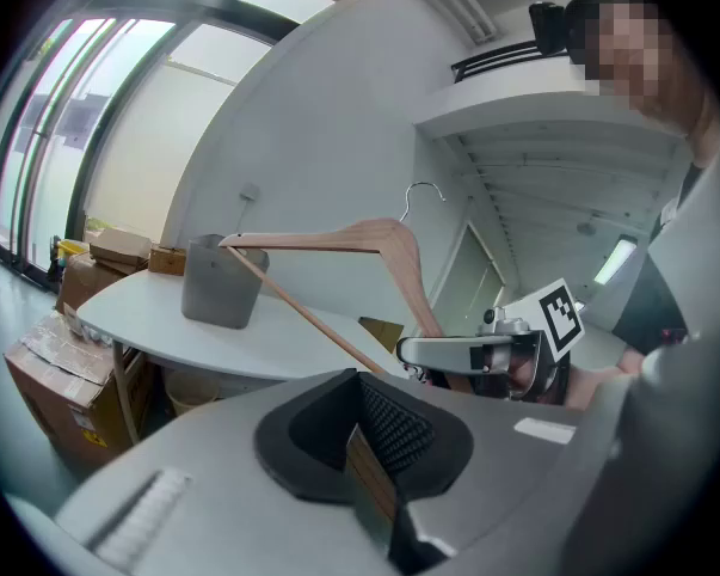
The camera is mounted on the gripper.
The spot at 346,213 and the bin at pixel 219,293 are 94.3cm apart.
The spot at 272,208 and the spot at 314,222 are 26.9cm apart.
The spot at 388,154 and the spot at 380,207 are 41.7cm apart.
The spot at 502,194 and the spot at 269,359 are 280.4cm apart.
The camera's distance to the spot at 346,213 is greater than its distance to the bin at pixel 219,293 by 70.8cm.
